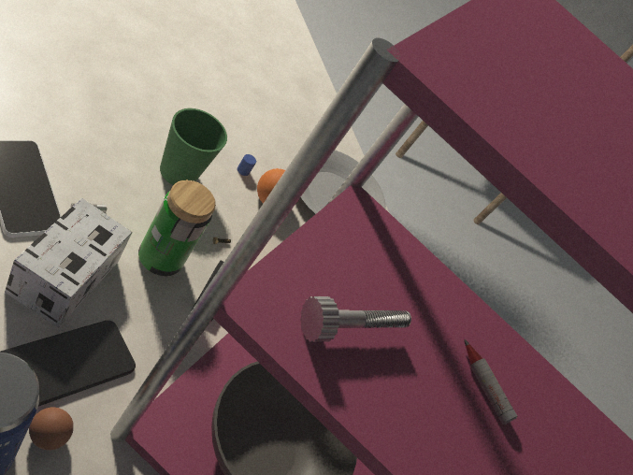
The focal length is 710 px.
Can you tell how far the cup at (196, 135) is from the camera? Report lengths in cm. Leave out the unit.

103.7

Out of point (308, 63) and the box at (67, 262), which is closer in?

box at (67, 262)

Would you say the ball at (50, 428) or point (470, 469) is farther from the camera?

ball at (50, 428)

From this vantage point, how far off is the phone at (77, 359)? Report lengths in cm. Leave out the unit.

80.3

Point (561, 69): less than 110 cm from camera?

Yes

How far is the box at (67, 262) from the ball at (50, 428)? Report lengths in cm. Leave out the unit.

18.6

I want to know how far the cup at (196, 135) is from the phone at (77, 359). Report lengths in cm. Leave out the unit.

38.2

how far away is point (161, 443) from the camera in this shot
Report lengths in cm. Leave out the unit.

78.1

